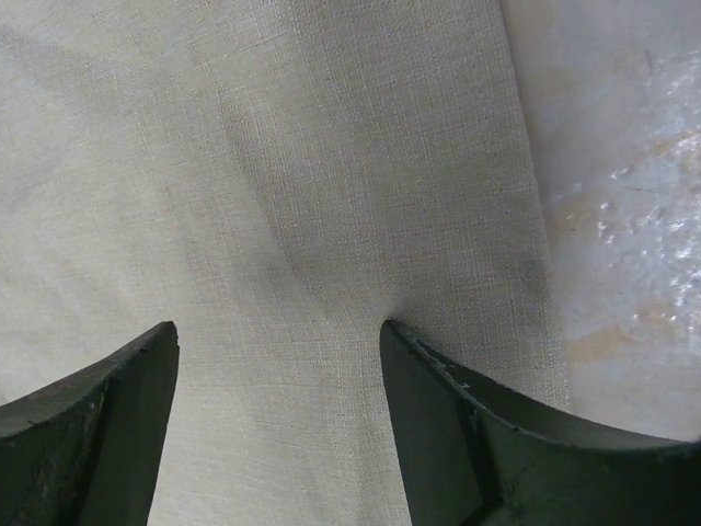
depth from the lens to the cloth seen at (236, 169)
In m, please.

0.156

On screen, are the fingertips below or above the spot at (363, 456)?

above

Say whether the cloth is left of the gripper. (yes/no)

yes

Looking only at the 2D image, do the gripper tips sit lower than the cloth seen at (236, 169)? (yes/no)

yes

